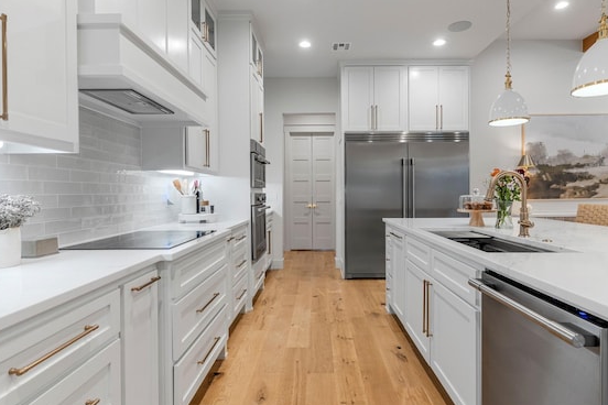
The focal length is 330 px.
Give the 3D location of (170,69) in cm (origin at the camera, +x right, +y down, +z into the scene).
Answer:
(-68, -68, 172)

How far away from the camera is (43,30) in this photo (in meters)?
1.13

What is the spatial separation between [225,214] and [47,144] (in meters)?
2.09

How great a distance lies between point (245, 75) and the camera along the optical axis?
10.7 ft

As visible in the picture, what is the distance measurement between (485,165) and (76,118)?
4830mm

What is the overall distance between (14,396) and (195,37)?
2556 mm

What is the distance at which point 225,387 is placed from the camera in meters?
2.00

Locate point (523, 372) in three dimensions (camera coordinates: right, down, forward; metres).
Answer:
(0.70, 0.54, 1.03)

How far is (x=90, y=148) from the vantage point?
1.89 meters

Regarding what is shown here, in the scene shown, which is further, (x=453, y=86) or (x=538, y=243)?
(x=453, y=86)

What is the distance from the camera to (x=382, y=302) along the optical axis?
3.48 m

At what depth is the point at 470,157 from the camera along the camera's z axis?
464 cm

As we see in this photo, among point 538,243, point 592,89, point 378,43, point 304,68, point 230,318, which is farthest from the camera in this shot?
point 304,68

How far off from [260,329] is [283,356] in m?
0.51

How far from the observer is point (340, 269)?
486 cm

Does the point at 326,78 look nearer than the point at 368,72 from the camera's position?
No

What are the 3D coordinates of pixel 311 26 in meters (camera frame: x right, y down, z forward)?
(0.08, -1.90, 3.54)

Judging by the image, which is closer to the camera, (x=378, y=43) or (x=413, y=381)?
(x=413, y=381)

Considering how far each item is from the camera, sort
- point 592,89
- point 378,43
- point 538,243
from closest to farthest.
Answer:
point 538,243 < point 592,89 < point 378,43

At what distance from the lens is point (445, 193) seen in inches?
169

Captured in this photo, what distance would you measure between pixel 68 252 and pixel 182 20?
1.67 meters

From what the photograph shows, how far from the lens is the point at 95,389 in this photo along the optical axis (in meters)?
1.03

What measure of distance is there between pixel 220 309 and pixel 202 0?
2508 millimetres
